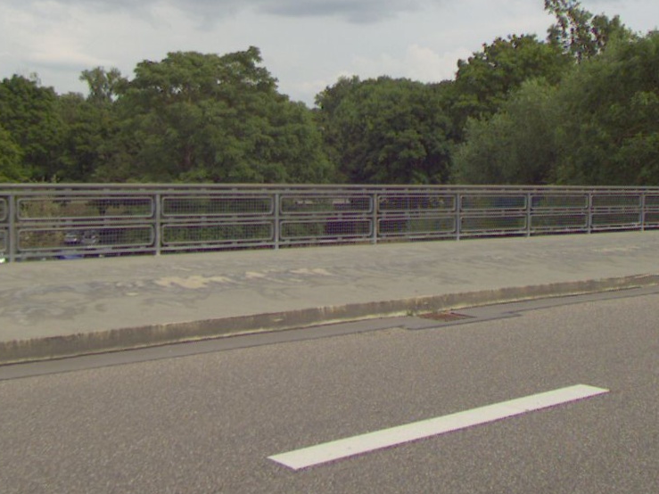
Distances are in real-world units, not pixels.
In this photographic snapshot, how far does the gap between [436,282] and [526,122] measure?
37002 mm

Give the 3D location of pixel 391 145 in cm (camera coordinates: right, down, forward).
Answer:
(511, -806, 7325)

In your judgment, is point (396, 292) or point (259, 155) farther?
point (259, 155)

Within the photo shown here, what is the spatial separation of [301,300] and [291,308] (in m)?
0.46

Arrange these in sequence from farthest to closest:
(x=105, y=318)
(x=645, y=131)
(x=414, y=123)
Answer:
(x=414, y=123) → (x=645, y=131) → (x=105, y=318)

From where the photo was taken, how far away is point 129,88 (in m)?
61.0

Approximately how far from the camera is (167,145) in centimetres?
6165

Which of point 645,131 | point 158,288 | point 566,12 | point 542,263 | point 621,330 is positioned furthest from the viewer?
point 566,12

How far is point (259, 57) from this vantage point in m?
62.0

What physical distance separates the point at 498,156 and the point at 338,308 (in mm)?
36586

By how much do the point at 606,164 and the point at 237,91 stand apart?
35428 mm

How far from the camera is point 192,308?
891 centimetres

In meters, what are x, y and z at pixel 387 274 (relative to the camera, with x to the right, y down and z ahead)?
(0.76, 0.34, 11.89)

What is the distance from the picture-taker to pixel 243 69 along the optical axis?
208 ft

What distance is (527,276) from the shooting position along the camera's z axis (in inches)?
481

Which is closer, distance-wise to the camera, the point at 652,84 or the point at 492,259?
the point at 492,259

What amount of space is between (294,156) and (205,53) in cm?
1175

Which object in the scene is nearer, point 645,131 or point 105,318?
point 105,318

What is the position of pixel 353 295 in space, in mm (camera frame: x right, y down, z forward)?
(260, 512, 10038)

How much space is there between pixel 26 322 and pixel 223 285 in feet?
9.66

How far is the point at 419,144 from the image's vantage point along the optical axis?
239 ft

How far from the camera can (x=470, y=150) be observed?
4383 centimetres

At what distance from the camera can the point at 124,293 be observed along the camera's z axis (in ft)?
31.6
